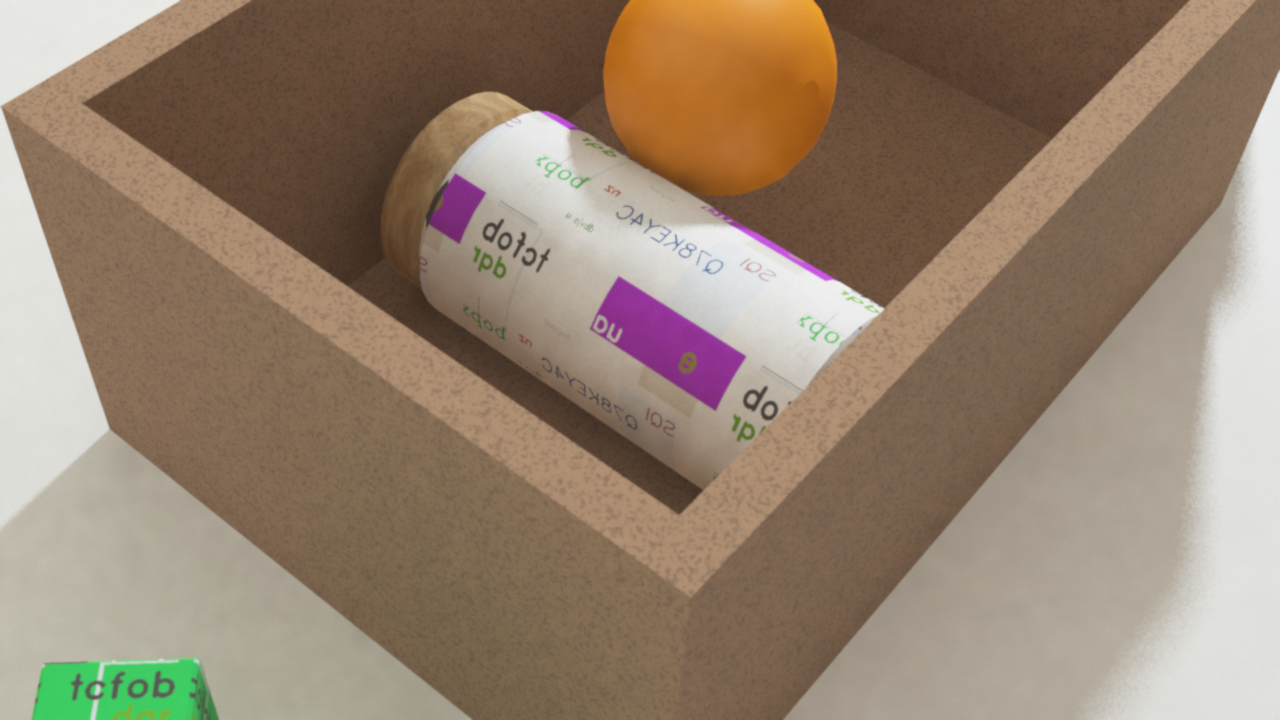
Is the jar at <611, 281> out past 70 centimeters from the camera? No
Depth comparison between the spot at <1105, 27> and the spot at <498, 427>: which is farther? spot at <1105, 27>
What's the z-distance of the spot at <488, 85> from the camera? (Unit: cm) 50.1
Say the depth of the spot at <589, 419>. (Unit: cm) 46.7
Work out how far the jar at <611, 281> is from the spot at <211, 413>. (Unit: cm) 10.6
